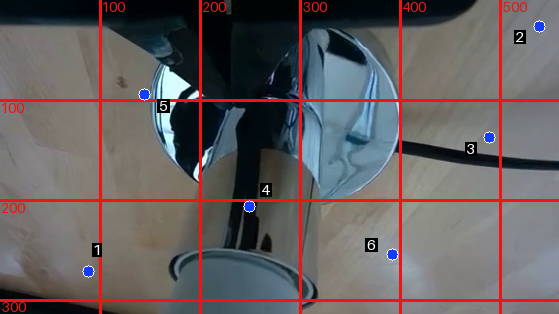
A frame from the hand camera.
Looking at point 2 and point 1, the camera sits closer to point 2.
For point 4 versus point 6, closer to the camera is point 4.
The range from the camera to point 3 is 142 millimeters.
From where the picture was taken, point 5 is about 143 millimeters away.
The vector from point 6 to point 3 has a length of 106 millimeters.
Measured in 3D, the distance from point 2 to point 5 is 153 millimeters.
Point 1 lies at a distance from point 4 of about 301 millimeters.
